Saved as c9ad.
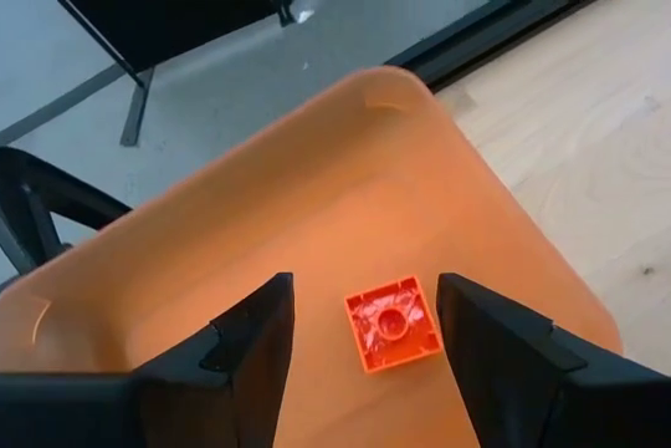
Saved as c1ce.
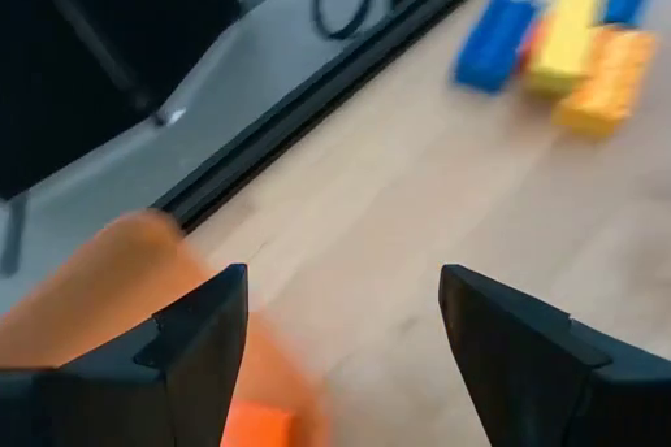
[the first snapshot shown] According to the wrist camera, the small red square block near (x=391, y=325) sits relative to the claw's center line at 44 millimeters down.
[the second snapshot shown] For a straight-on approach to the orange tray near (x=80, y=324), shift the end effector 125 millimeters left and 69 millimeters down.
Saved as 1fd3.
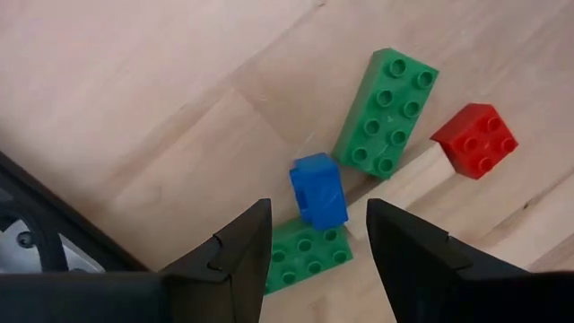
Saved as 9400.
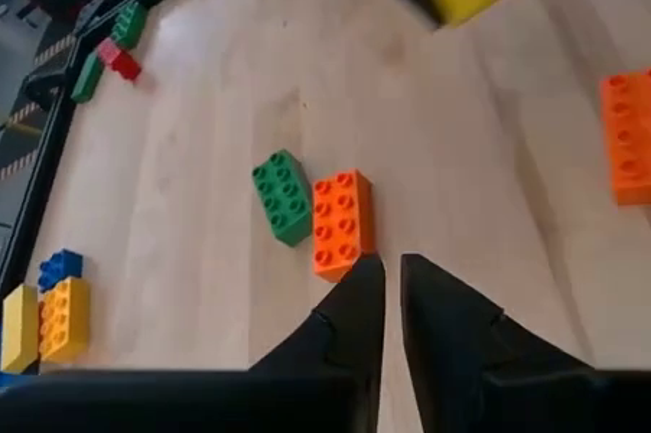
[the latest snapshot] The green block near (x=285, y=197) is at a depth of 314 millimeters.
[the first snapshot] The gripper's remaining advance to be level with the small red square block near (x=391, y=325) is 53 millimeters.
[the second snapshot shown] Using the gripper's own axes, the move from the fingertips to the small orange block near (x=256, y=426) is 32 millimeters left, 100 millimeters down and 51 millimeters forward.
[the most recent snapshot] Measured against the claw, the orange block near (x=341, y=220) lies left.
